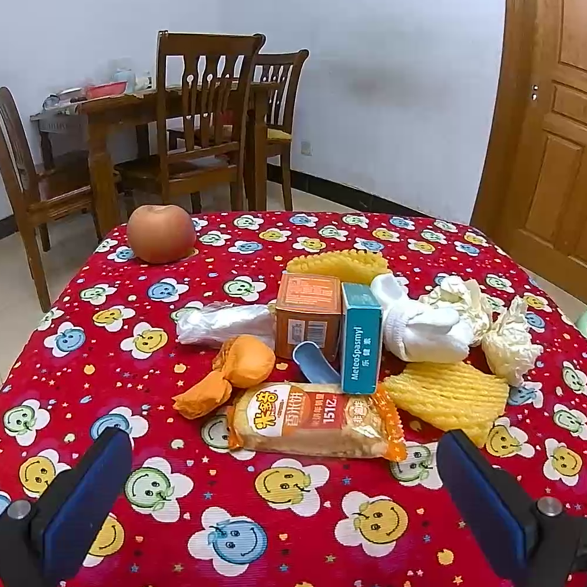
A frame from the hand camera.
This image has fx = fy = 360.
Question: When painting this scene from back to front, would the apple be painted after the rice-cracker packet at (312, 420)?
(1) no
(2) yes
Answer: (1)

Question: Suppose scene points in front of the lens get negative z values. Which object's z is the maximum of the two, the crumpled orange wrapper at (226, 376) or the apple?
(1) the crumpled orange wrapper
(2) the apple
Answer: (1)

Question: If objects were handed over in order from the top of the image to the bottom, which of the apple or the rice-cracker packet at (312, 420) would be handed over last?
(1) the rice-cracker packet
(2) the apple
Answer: (1)

